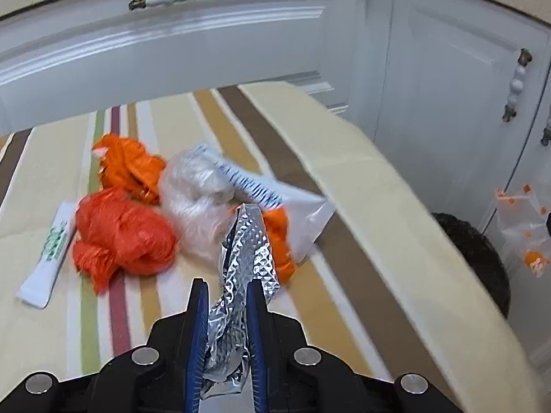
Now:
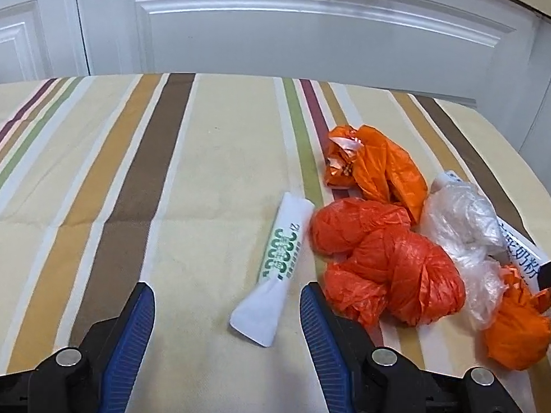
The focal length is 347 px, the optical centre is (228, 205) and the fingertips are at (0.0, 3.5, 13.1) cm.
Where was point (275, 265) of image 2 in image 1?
[45, 252]
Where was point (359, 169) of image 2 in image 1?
[108, 168]
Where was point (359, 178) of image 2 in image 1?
[109, 174]
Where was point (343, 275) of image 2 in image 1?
[79, 246]
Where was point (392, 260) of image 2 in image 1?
[99, 226]
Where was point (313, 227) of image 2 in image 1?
[76, 220]
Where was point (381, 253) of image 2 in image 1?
[95, 224]
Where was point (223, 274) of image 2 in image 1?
[25, 267]
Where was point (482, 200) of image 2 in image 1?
[202, 159]
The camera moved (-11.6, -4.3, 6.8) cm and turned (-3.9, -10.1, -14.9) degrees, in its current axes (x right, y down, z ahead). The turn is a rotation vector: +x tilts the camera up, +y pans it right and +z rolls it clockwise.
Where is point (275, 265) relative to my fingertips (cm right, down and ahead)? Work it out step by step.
Same point in image 1: (45, 252)
Lens distortion: too large to triangulate
Depth ~ 17.5 cm
Right of the camera = (x - centre x) * depth / focal length = (275 - 228) * 17.5 / 347 = 2.4 cm
Down from the camera = (y - centre y) * depth / focal length = (265 - 205) * 17.5 / 347 = 3.0 cm
From the fingertips = (right, down, depth) - fingertips = (2.4, 3.0, 17.5) - (0.0, 3.5, 13.1) = (2.4, -0.5, 4.4) cm
If I closed now, would that point be between the fingertips? no
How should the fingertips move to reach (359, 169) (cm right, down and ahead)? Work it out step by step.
Same point in image 1: (108, 168)
Lens distortion: too large to triangulate
Depth ~ 20.2 cm
Right of the camera ~ 8.0 cm
Down from the camera ~ -2.2 cm
From the fingertips = (right, down, depth) - fingertips = (8.0, -2.2, 20.2) - (0.0, 3.5, 13.1) = (8.0, -5.7, 7.1) cm
If I closed now, would that point be between the fingertips? no
